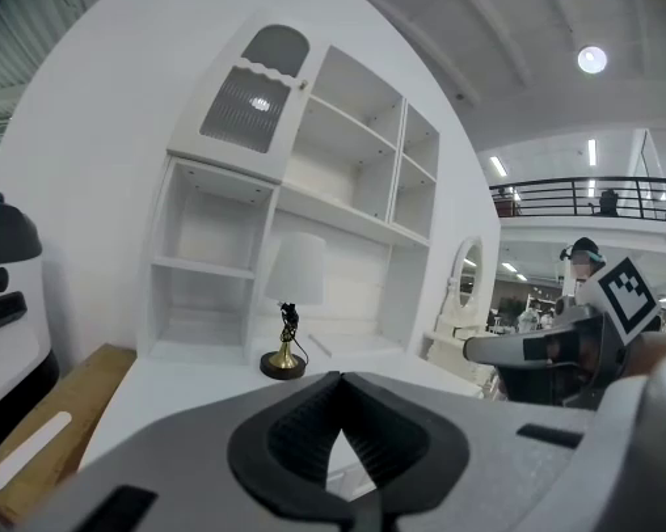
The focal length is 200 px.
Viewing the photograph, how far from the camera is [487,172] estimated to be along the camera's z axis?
11.152 ft

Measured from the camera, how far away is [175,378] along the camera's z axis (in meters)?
0.34

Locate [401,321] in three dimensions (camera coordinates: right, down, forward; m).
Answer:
(0.330, 0.267, 0.892)

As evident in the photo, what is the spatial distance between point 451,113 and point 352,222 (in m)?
1.66

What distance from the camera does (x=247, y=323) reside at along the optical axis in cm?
50.5

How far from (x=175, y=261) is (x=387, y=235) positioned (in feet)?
2.43

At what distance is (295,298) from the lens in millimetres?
469

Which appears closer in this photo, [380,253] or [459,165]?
[380,253]

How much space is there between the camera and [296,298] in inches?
18.53

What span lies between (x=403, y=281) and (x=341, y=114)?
2.447 feet

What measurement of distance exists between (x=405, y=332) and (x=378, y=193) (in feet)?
2.08

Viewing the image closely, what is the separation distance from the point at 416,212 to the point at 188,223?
0.97m

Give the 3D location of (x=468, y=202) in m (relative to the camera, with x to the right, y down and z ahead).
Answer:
(1.174, -0.575, 1.485)

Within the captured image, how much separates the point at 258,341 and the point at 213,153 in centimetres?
60.8

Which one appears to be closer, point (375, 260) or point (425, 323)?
point (375, 260)

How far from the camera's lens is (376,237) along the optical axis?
898 mm

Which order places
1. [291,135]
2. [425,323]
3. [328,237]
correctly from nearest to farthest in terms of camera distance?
[291,135] → [328,237] → [425,323]

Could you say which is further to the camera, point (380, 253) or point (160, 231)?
point (380, 253)

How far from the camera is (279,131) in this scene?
1.559ft

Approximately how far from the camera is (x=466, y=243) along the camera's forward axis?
1.42 m

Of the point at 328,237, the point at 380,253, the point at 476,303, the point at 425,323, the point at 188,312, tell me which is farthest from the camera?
the point at 476,303

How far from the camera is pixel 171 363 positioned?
0.39m

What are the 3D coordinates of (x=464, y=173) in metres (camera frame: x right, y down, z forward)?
(1.123, -0.819, 1.438)
